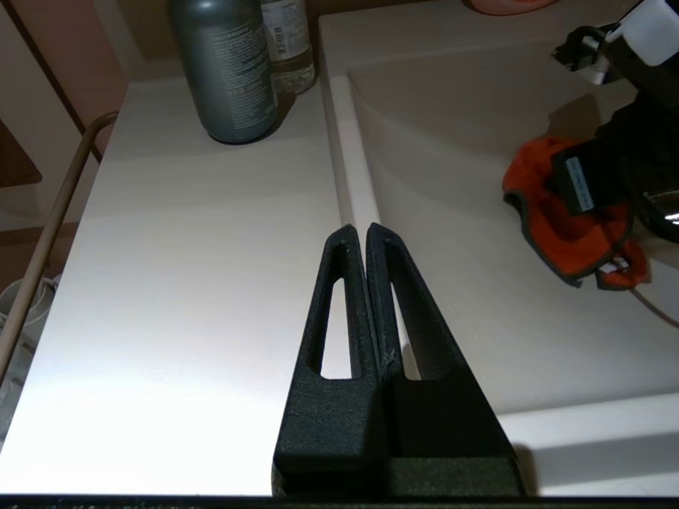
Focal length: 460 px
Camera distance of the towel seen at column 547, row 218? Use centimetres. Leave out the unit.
38.2
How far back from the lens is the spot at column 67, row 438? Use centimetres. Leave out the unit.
26.0
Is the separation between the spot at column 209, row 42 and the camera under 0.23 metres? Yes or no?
No
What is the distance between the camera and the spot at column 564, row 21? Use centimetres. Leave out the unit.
43.1
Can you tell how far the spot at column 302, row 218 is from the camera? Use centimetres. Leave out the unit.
37.1
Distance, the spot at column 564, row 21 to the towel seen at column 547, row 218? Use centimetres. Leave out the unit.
19.7
